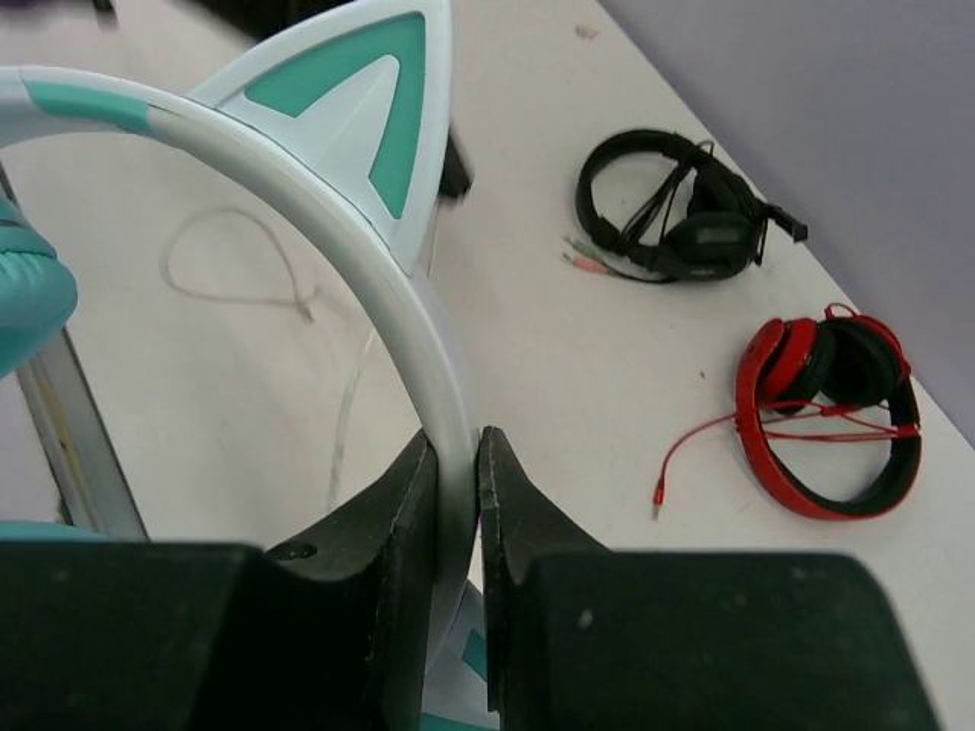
(1) If a tracker's offset is estimated x minus true x (rightward positive), and it put the estimate on the cat ear when the truth was the black headphones at (x=719, y=239), is the offset positive or negative?
A) negative
B) positive
Solution: A
(2) If the red headphones at (x=847, y=358) and the cat ear swapped places, which one would move rightward in the picture, the cat ear or the red headphones at (x=847, y=358)?
A) the red headphones
B) the cat ear
Solution: B
(3) If the red headphones at (x=847, y=358) gets picked up only if it is not farther from the camera than the cat ear, does the red headphones at (x=847, y=358) get picked up?
A) no
B) yes
Solution: A
(4) If a second camera were placed far out along the first camera's view direction, facing back at it, which object would it see as closer, the cat ear or the red headphones at (x=847, y=358)?
A) the cat ear
B) the red headphones
Solution: B
